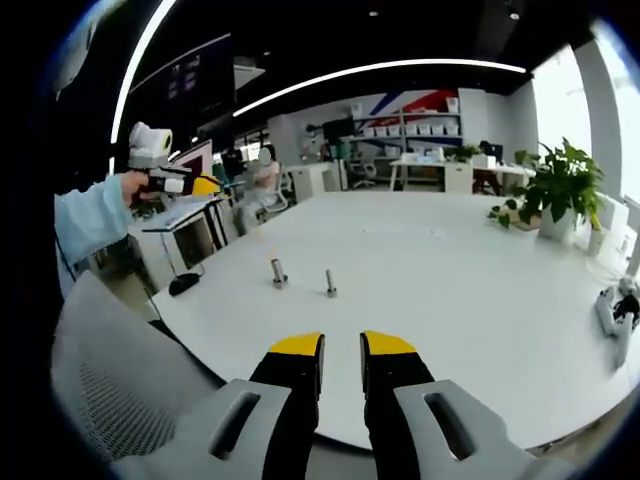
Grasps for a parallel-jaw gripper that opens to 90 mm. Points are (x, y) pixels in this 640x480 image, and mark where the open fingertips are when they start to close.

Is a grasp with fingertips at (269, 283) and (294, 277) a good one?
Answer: No

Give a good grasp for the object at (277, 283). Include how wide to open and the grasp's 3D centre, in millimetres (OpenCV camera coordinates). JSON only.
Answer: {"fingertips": [[266, 274], [290, 270]], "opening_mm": 57, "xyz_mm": [-126, 76, 463]}

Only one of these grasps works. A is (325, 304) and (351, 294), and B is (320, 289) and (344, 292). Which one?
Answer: B

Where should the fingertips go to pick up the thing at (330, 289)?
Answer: [[319, 293], [345, 288]]

